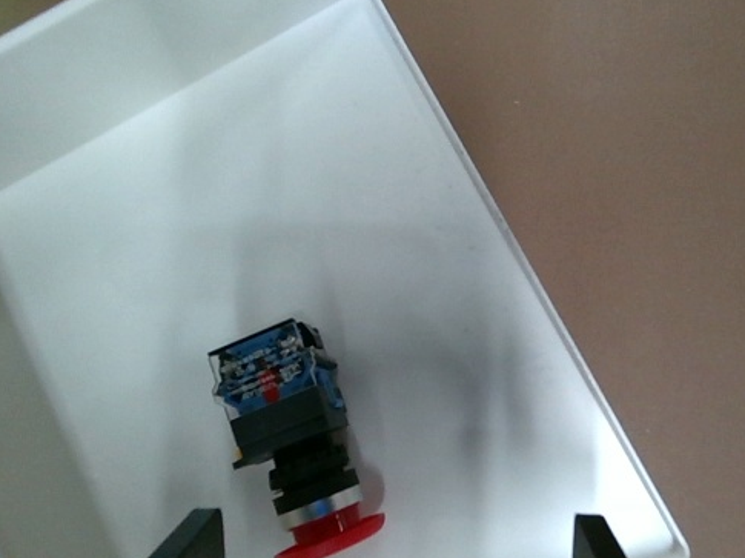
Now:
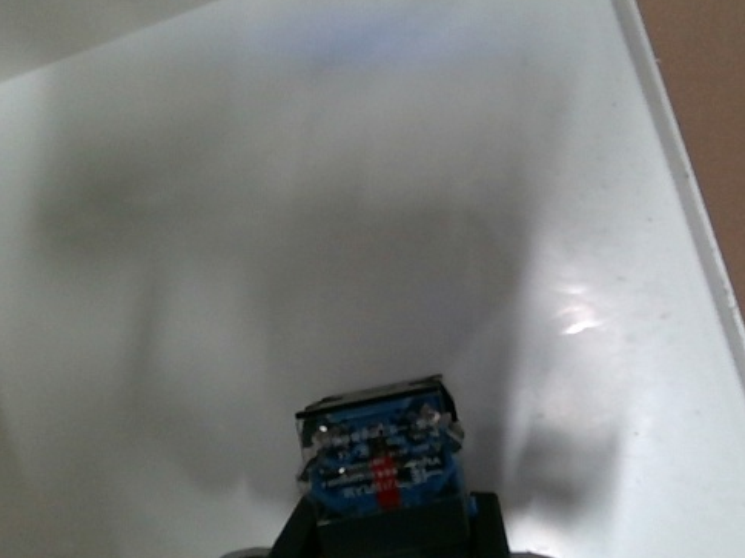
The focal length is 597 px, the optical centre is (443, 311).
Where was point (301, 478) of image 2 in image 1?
[217, 394]
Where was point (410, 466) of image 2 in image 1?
[281, 372]
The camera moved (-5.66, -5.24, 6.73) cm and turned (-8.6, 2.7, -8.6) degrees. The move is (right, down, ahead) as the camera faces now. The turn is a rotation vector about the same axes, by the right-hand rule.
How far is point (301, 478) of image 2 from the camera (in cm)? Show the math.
Same point in image 1: (217, 394)
Lens distortion: small
Corrected for the turn = (217, 394) rotated by (8.6, -2.7, 8.6) degrees = (182, 268)
Shift in y = 268 - 478 = -210 px
Pixels from centre = 268 - 311 = -43 px
Depth = (focal length * move down - pixels from centre * move ahead) / shift = (597 * (-5.24) - (-43) * 6.73) / (-210) = (-3128.28 - (-289.39)) / (-210) = -2838.89 / (-210) = 13.5 cm
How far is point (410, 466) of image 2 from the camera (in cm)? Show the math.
Same point in image 1: (281, 372)
Lens distortion: small
Corrected for the turn = (281, 372) rotated by (8.6, -2.7, 8.6) degrees = (250, 255)
Shift in y = 255 - 466 = -211 px
Pixels from centre = 255 - 311 = -56 px
Depth = (focal length * move down - pixels from centre * move ahead) / shift = (597 * (-5.24) - (-56) * 6.73) / (-211) = (-3128.28 - (-376.88)) / (-211) = -2751.4 / (-211) = 13.0 cm
